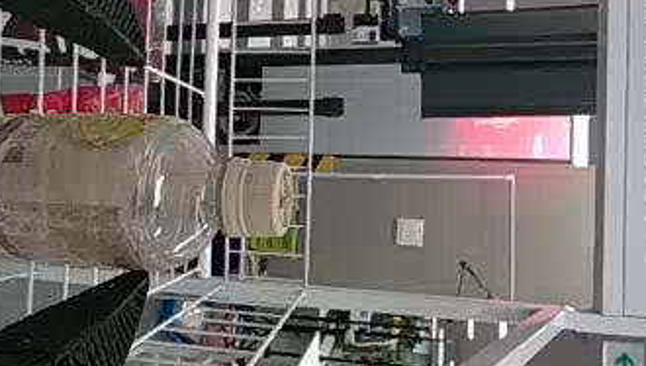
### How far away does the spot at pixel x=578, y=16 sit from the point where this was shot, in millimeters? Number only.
1232

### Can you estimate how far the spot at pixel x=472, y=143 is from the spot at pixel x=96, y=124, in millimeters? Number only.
1981

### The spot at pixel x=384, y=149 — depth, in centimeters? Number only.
204.7

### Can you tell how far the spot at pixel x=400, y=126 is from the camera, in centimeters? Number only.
203.5

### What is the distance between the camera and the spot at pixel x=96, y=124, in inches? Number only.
6.8

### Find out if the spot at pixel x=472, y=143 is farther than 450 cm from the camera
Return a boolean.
False

